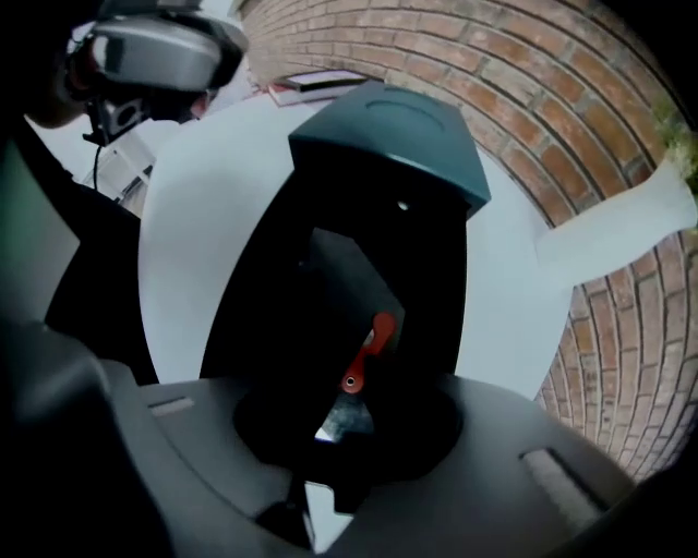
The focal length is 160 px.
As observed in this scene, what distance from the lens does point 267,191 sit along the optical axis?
15.9 centimetres

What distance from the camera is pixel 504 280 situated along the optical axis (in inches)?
6.07

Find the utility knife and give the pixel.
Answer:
(369, 341)

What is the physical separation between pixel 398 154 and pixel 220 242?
0.173 m

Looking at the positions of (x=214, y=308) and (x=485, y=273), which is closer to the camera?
(x=214, y=308)

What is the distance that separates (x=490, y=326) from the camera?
0.448ft

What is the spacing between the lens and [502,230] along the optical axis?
0.586ft

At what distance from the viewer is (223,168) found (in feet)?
0.550

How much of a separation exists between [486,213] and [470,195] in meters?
0.144

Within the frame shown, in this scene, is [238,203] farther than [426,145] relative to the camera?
Yes

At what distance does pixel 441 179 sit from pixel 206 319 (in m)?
0.215

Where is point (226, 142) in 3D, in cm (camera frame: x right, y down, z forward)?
(-21.4, -22.3, 19.0)

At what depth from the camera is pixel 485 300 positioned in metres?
0.145

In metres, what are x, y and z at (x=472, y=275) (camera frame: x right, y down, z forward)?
(0.127, 0.001, 0.153)

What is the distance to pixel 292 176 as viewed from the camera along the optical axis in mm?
109

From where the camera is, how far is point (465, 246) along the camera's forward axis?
4.01 inches

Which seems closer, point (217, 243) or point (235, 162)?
point (217, 243)

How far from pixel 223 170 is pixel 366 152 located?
0.209 m
